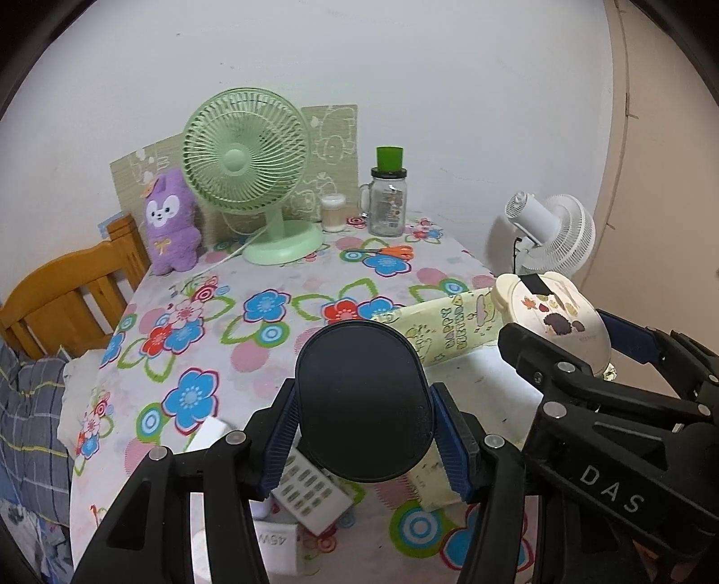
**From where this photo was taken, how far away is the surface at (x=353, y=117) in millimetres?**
501

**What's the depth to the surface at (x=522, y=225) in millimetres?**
630

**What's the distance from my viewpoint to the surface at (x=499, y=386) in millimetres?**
272

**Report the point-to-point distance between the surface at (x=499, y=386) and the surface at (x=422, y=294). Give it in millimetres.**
190

